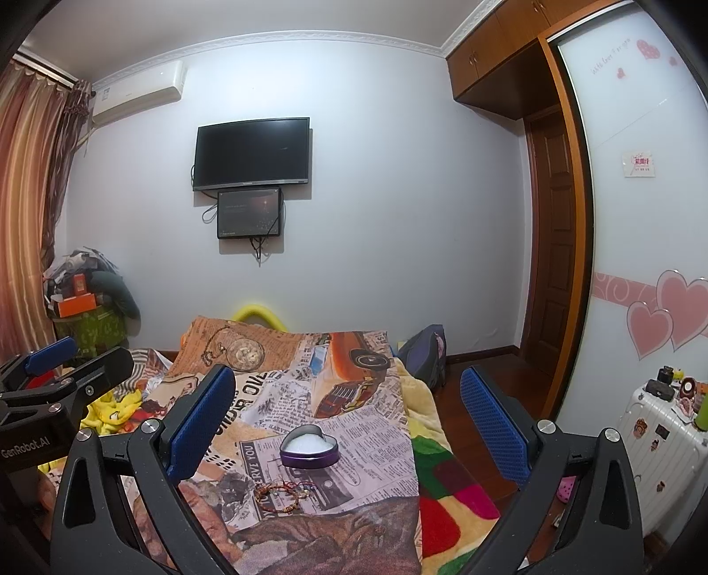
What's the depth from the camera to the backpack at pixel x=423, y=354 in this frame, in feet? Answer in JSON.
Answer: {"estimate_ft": 5.2}
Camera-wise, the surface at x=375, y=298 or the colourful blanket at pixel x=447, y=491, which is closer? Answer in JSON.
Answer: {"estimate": "colourful blanket at pixel x=447, y=491"}
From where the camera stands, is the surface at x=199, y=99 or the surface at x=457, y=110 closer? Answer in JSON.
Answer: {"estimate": "surface at x=199, y=99"}
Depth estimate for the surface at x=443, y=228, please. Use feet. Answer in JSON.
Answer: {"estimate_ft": 5.7}
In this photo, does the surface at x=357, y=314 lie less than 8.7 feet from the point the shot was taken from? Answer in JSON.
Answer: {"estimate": true}
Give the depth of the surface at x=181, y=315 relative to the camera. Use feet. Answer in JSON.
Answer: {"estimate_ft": 5.2}
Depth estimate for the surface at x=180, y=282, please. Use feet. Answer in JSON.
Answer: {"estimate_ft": 5.1}
